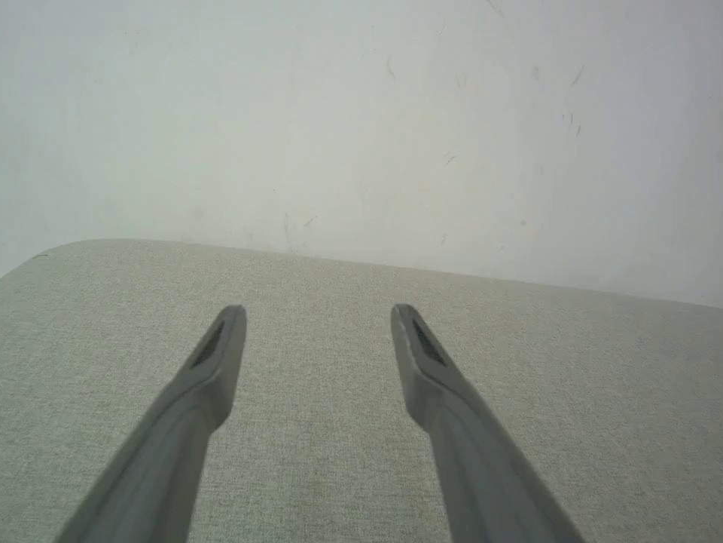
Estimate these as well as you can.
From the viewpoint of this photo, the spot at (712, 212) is 26 inches away.
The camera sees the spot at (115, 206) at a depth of 22 inches.
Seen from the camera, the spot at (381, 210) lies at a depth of 24 inches.
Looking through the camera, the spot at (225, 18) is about 18 inches away.
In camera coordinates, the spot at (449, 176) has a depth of 23 inches.
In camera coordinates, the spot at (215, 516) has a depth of 7 inches.
